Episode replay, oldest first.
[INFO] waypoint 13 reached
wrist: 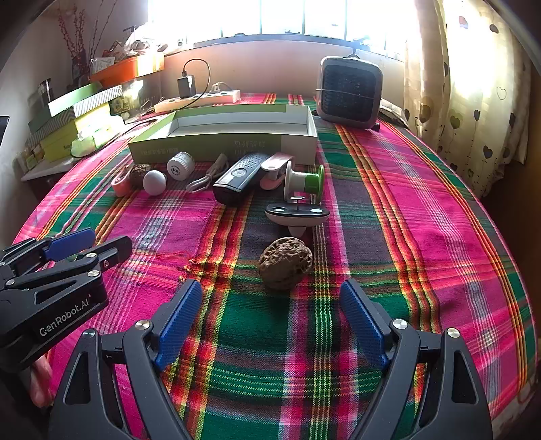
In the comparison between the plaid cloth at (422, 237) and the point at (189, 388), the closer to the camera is the point at (189, 388).
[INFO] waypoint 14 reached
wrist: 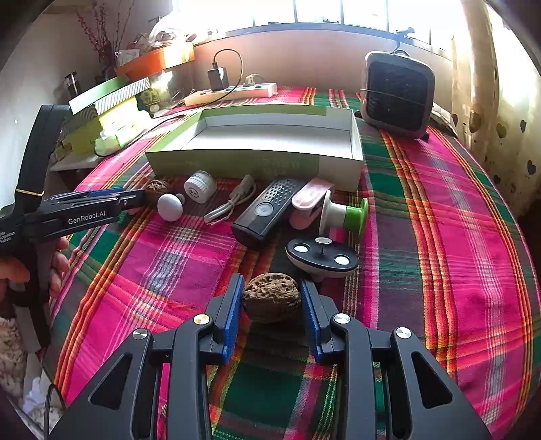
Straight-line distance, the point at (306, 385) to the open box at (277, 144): 24.8 cm.
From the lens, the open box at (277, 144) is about 24.8 cm away.
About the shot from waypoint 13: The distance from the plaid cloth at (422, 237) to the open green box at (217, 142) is 22.5 cm.
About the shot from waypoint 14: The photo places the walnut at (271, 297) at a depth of 9.6 cm.
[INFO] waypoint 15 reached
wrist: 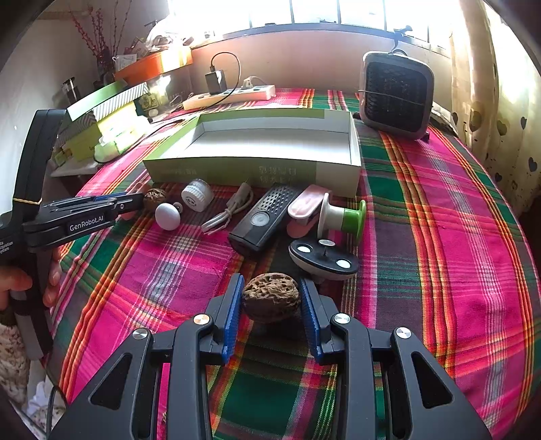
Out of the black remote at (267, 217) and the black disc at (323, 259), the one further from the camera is the black remote.
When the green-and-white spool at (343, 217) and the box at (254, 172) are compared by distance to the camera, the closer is the green-and-white spool.
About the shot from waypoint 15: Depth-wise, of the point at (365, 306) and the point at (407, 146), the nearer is the point at (365, 306).
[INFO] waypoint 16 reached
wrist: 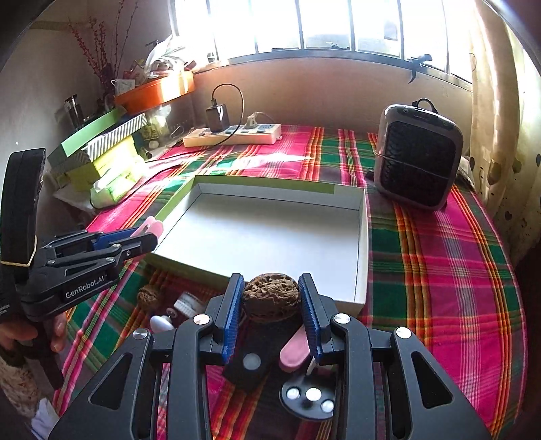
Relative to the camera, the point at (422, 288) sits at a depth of 16.2 cm.
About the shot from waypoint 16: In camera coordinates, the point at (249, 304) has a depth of 10.1 cm.
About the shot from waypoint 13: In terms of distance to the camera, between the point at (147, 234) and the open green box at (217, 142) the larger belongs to the open green box at (217, 142).
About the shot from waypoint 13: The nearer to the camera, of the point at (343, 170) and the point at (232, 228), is the point at (232, 228).
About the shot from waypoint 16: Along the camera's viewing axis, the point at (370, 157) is 35.4 cm out.
